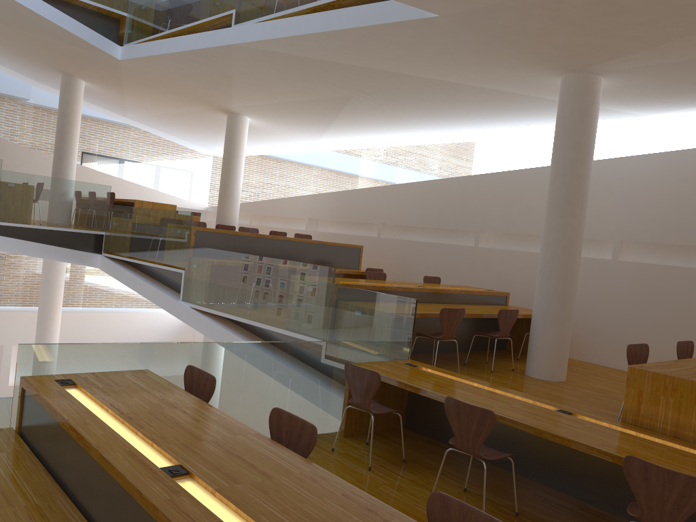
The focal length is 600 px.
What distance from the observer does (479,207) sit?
946 centimetres

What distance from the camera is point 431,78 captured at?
7605 mm

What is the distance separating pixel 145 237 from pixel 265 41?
3507 millimetres

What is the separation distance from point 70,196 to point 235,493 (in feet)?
27.9

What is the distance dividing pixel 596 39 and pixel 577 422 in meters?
3.41

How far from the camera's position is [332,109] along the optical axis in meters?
9.89

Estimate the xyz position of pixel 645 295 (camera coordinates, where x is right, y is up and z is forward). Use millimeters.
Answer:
(3701, -427, 7501)

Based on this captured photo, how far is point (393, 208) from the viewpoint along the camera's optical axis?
10857 mm

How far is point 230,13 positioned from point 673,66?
5225mm

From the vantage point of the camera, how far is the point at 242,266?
7269 millimetres

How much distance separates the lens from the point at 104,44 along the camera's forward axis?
9649 mm

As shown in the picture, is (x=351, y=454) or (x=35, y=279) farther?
(x=35, y=279)

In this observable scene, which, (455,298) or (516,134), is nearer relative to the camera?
(455,298)

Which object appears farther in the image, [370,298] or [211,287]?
[211,287]

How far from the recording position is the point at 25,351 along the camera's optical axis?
11.7 ft

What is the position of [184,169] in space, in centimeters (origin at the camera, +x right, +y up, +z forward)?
(-427, 239, 1574)

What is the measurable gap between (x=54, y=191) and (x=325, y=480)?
845cm

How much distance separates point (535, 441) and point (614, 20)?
339cm

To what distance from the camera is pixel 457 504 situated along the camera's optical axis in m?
2.19

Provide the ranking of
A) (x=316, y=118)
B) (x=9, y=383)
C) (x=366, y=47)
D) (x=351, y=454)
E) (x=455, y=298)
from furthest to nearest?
(x=9, y=383), (x=316, y=118), (x=455, y=298), (x=366, y=47), (x=351, y=454)

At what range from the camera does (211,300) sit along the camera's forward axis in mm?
7685

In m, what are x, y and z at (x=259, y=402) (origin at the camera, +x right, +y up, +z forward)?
(-0.67, -1.07, 4.55)

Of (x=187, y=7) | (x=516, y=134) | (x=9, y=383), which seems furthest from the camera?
(x=9, y=383)
